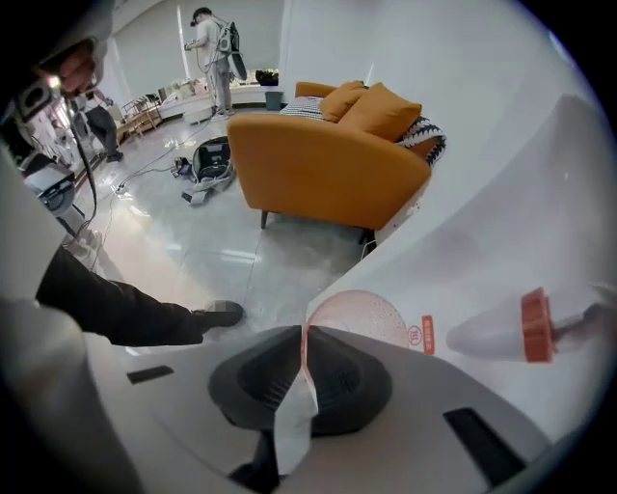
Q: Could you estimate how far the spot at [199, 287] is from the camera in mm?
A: 630 mm
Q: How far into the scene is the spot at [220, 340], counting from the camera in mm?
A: 549 mm
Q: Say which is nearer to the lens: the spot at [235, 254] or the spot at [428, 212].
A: the spot at [428, 212]
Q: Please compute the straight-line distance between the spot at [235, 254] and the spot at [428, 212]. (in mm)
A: 790 mm
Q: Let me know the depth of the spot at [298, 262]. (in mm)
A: 754 mm
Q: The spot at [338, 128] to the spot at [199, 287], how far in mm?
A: 870 mm
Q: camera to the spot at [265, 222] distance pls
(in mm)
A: 791 mm
